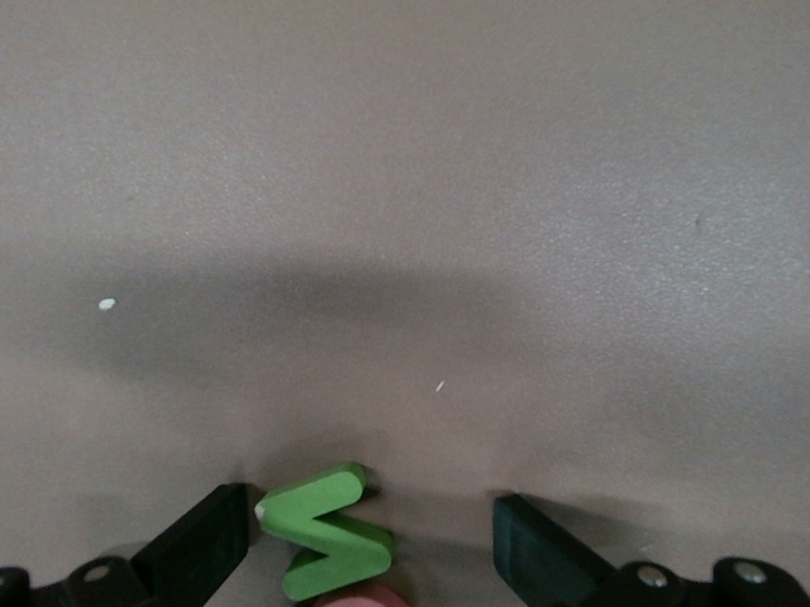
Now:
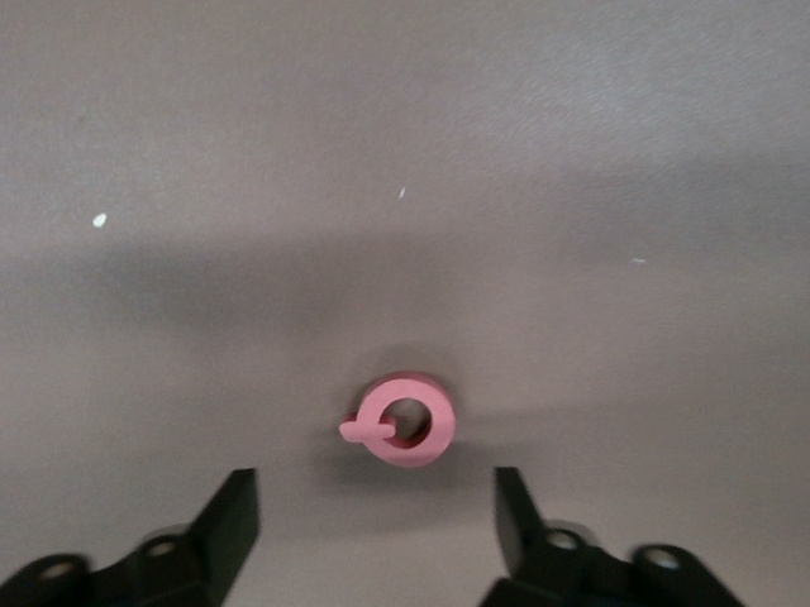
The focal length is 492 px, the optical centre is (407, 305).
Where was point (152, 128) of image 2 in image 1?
[197, 230]
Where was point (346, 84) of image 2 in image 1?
[416, 253]
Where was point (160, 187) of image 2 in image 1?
[182, 292]
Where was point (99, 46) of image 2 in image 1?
[176, 136]
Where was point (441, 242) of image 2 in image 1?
[465, 453]
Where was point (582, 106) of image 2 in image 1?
[669, 359]
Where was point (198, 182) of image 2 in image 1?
[223, 301]
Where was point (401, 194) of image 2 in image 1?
[438, 386]
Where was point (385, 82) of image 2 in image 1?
[459, 265]
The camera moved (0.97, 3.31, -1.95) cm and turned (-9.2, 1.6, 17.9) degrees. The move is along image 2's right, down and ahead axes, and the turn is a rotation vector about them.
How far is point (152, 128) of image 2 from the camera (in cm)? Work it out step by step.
Same point in image 1: (197, 230)
Lens distortion: small
With the camera's turn undone = (197, 230) rotated by (9.2, -1.6, -17.9) degrees = (149, 221)
Shift in y = 221 − 128 = 93 px
Pixels from centre = 221 − 305 = -84 px
Depth = (focal length × move down − pixels from centre × move ahead) / shift = (492 × 3.31 − (-84) × (-1.95)) / 93 = (1628.52 − 163.8) / 93 = 1464.72 / 93 = 15.7 cm
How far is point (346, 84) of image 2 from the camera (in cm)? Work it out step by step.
Same point in image 1: (416, 253)
Lens distortion: small
With the camera's turn undone = (416, 253) rotated by (9.2, -1.6, -17.9) degrees = (373, 174)
Shift in y = 174 − 84 = 90 px
Pixels from centre = 174 − 305 = -131 px
Depth = (focal length × move down − pixels from centre × move ahead) / shift = (492 × 3.31 − (-131) × (-1.95)) / 90 = (1628.52 − 255.45) / 90 = 1373.07 / 90 = 15.3 cm
